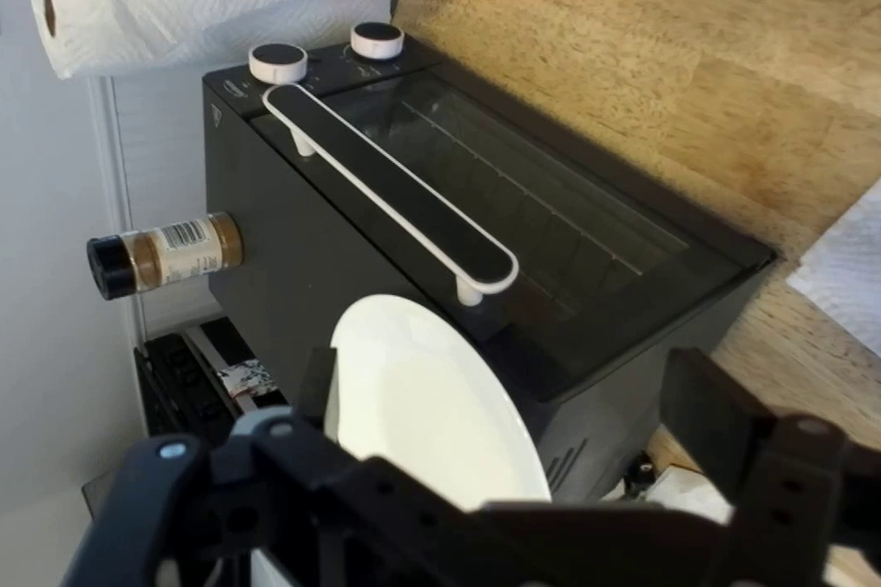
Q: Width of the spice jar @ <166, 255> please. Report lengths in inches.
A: Just about 1.6 in.
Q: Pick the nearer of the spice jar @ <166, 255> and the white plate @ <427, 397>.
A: The white plate is in front.
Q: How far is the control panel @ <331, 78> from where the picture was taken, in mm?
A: 452 mm or so.
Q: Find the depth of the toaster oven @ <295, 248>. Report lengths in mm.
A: Somewhere near 383 mm.
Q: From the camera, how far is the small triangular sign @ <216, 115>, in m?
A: Roughly 0.431 m from the viewpoint.
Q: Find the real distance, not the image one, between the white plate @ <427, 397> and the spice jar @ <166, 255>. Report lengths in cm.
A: Close to 23.0 cm.
